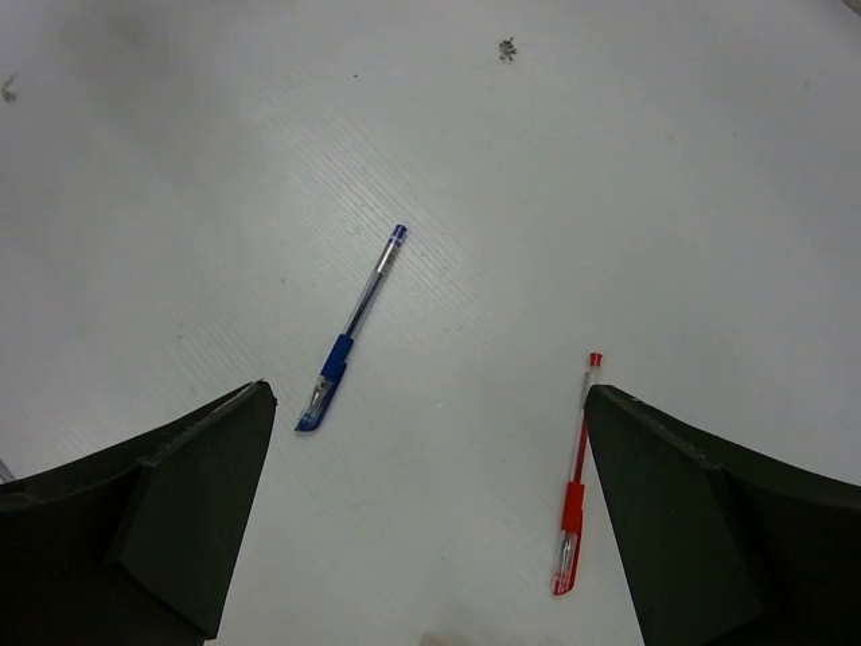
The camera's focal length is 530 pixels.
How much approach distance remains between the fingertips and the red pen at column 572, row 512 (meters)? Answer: 0.041
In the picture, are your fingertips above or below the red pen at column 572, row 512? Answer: above
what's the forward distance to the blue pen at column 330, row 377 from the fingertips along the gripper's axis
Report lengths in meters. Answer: 0.105
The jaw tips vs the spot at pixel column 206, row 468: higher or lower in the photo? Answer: higher
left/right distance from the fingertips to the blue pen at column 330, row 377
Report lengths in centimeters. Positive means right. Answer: -5.9
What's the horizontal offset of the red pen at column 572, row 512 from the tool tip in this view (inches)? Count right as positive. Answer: +3.5
